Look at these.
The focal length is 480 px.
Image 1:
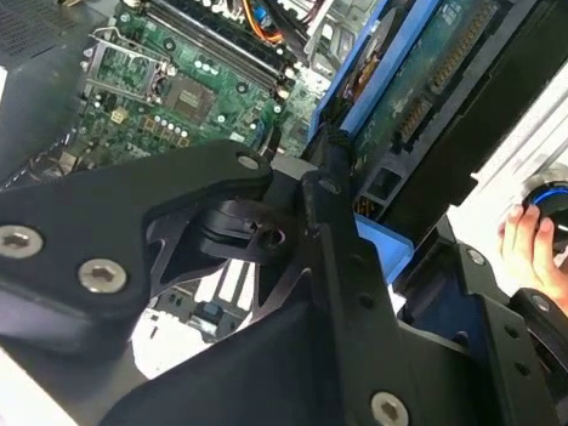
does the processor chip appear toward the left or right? left
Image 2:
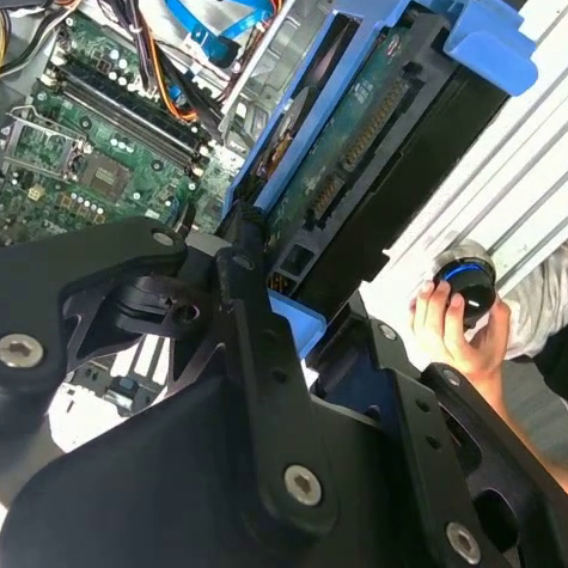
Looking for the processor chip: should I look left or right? left
